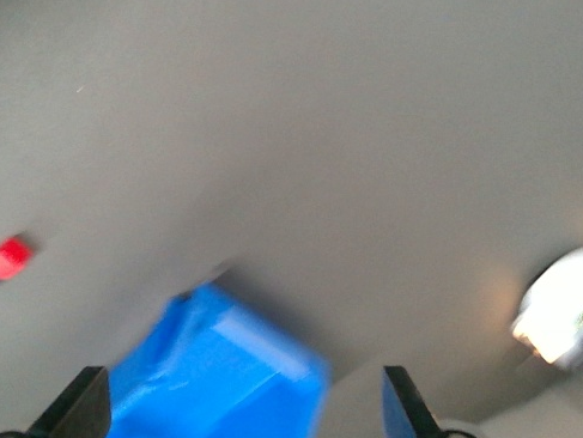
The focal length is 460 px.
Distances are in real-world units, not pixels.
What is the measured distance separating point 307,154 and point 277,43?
0.137 m

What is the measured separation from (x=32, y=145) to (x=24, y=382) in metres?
0.412

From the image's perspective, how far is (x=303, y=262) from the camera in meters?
0.656

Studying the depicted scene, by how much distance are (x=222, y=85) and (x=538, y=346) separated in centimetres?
67.2

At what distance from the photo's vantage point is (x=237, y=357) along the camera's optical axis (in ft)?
2.315

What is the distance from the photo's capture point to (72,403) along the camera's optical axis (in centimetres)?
12.3

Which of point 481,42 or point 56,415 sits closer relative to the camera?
point 56,415

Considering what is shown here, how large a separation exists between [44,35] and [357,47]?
0.338 meters

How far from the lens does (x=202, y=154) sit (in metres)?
0.561

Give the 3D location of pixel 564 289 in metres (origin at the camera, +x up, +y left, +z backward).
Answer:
(-0.099, -0.384, -0.670)

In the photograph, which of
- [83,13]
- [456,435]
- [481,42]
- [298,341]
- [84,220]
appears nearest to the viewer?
[456,435]

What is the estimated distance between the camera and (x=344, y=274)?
0.676m

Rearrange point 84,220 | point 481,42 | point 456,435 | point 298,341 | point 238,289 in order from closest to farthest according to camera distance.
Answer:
point 456,435 < point 481,42 < point 84,220 < point 238,289 < point 298,341

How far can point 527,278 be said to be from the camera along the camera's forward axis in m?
0.717

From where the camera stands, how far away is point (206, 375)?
718mm

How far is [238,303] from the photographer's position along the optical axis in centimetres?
67.9

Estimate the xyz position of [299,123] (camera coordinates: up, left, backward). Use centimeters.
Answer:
(11.4, -0.9, -55.7)

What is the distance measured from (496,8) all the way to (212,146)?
1.159ft

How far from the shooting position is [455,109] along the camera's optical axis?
0.571 meters

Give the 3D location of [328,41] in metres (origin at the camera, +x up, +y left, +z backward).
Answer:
(0.197, -0.040, -0.514)

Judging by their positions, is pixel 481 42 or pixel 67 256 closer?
pixel 481 42

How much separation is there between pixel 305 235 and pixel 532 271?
0.354 metres

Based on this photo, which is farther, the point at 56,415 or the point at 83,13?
the point at 83,13
